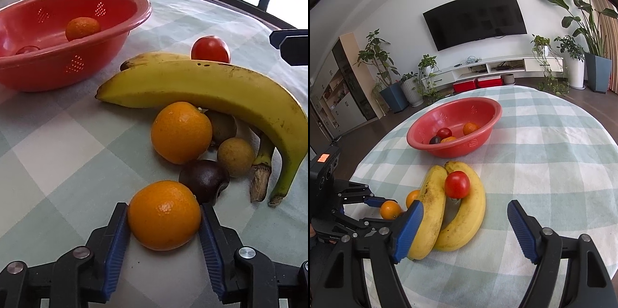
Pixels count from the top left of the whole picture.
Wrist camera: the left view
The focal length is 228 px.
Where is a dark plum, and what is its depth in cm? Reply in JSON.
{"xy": [204, 181], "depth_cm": 13.5}
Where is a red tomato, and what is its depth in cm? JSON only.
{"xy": [209, 49], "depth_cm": 16.2}
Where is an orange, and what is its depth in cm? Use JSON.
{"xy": [163, 215], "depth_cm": 11.3}
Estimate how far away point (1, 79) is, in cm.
14.8
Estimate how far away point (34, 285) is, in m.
0.061
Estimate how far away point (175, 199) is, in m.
0.116
